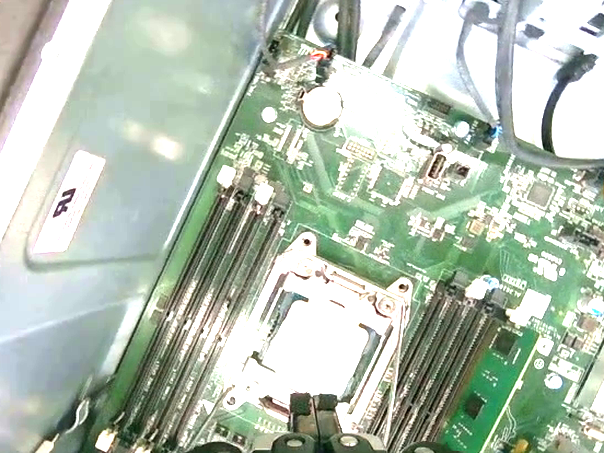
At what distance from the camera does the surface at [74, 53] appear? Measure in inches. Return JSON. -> {"result_in": 3.2}
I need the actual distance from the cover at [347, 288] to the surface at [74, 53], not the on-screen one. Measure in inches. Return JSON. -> {"result_in": 6.6}
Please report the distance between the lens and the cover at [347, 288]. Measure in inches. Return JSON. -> {"result_in": 8.8}
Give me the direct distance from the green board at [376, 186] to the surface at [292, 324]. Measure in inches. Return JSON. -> {"result_in": 3.3}
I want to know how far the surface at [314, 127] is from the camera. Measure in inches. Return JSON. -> {"result_in": 9.1}
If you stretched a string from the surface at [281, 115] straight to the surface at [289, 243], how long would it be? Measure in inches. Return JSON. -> {"result_in": 2.7}
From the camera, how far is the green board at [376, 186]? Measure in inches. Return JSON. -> {"result_in": 9.1}
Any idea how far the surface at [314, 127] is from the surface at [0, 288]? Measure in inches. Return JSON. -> {"result_in": 6.5}
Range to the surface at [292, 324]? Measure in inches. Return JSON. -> {"result_in": 8.6}
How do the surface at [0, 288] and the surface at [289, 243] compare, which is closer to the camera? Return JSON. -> {"result": "surface at [0, 288]"}
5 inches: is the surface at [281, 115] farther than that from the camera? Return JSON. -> {"result": true}
